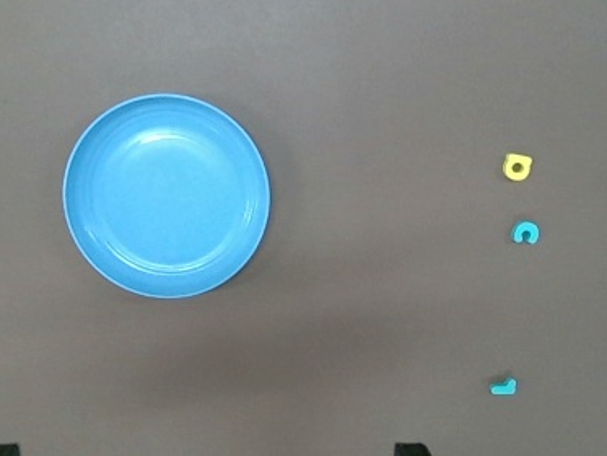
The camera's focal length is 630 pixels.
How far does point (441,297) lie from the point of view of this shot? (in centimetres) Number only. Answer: 66.3
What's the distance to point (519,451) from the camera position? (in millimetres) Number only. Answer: 703
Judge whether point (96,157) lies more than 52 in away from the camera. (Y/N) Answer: N
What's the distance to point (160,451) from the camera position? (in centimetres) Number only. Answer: 66.7
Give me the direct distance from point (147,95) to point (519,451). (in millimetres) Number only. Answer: 543
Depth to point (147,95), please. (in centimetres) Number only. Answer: 60.0
